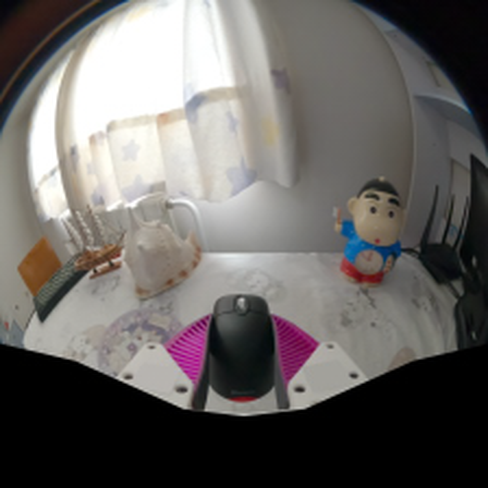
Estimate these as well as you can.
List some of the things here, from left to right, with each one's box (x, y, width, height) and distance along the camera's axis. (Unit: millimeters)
- wooden model sailing ship: [65, 207, 59, 72], 441 mm
- large conch seashell: [124, 209, 76, 89], 384 mm
- cartoon boy figurine: [335, 176, 68, 109], 312 mm

